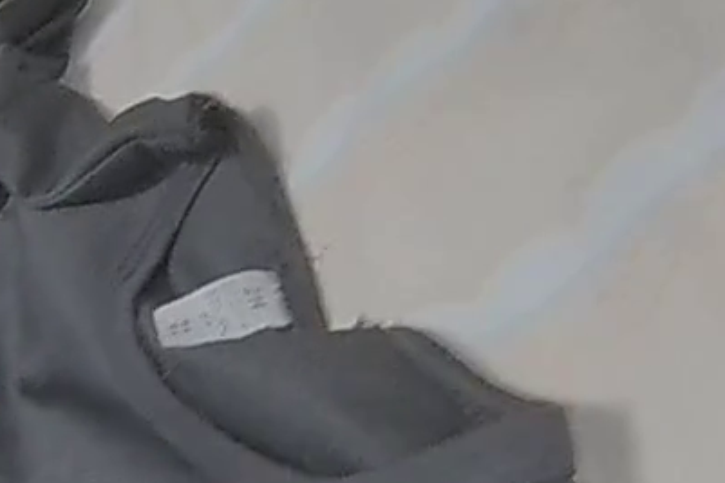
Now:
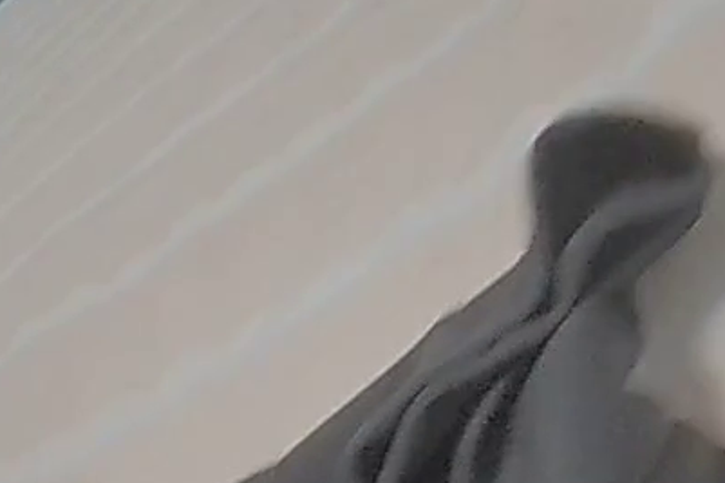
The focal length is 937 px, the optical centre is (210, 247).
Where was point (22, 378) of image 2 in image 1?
out of view
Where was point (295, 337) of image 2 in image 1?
out of view
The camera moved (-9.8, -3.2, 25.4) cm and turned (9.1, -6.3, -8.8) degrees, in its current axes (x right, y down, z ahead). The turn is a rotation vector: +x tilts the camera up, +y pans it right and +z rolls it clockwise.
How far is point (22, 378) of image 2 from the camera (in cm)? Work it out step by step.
In image 1: out of view, so can't triangulate
Estimated depth ≈ 35.4 cm
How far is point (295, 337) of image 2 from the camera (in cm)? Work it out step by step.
In image 1: out of view, so can't triangulate
Estimated depth ≈ 24.4 cm
